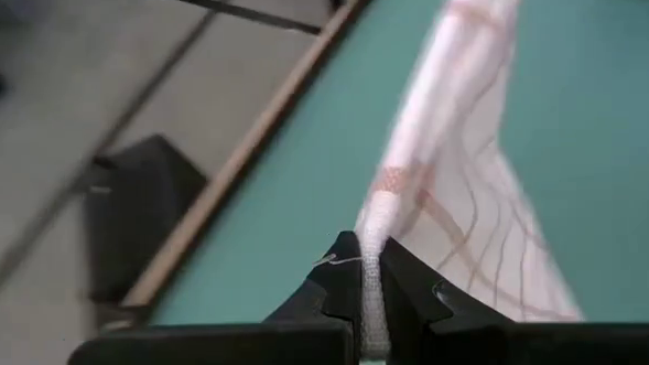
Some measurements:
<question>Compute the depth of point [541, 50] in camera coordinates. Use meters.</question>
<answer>Estimated at 0.488 m.</answer>
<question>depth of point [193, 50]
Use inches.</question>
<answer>Roughly 69.5 in from the viewpoint.</answer>
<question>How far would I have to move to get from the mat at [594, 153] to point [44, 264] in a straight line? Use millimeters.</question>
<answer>Looks like 1773 mm.</answer>
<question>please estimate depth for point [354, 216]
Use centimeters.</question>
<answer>Maybe 43.9 cm.</answer>
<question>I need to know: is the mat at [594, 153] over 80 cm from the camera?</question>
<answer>No.</answer>
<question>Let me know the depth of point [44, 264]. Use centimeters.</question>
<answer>Approximately 140.9 cm.</answer>
